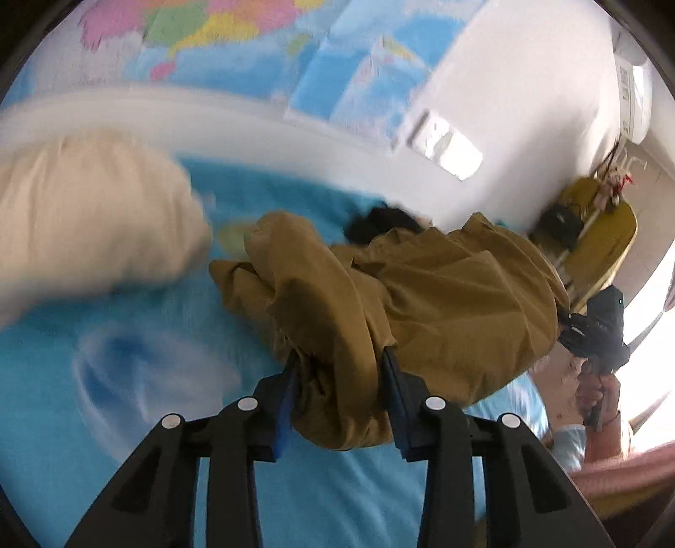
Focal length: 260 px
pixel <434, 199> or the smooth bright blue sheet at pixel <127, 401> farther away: Pixel <434, 199>.
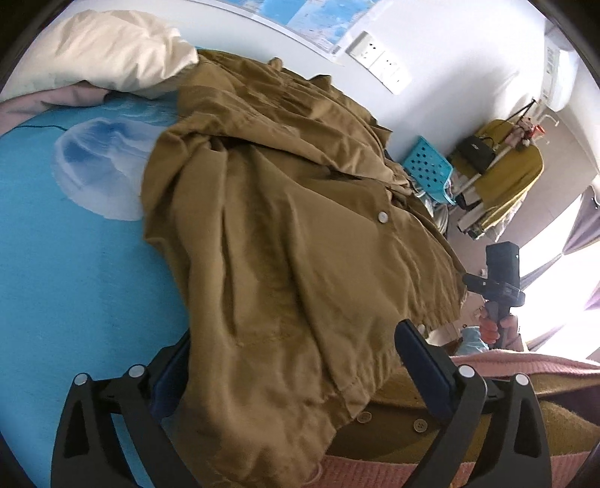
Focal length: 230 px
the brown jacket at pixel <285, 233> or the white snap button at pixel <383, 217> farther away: The white snap button.
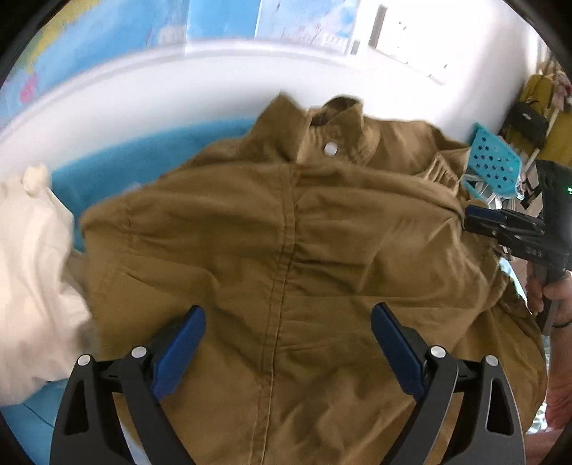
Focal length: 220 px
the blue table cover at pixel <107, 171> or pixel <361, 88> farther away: Pixel <361, 88>.
